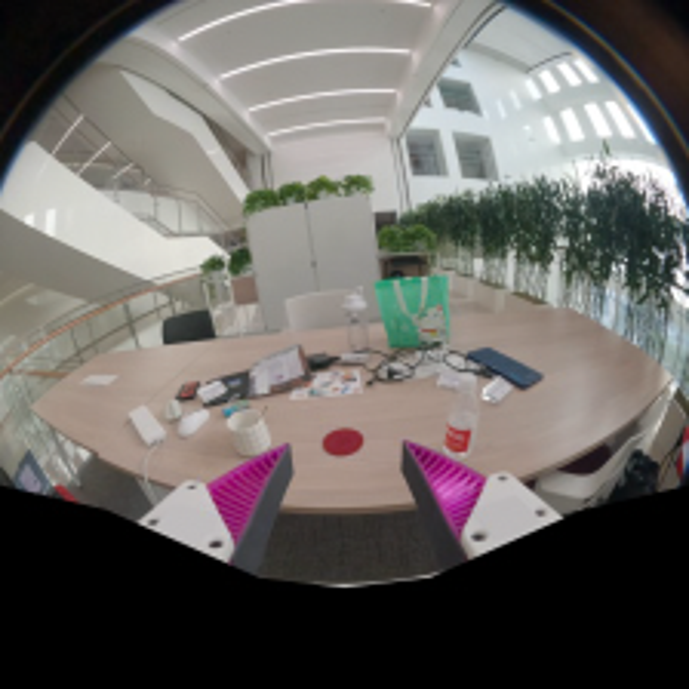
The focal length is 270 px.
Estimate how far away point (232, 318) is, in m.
4.303
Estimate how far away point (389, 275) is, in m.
3.073
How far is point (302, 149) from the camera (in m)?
6.008
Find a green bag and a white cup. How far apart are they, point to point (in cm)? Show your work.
Green bag: pixel (413, 312), depth ≈ 90.8 cm
White cup: pixel (250, 432), depth ≈ 50.2 cm
Difference across the image ≈ 51.5 cm
Depth difference = 90.8 − 50.2 = 40.6 cm
Straight-line distance = √(difference across the image² + depth difference²) = √(51.5² + 40.6²) = 65.6 cm
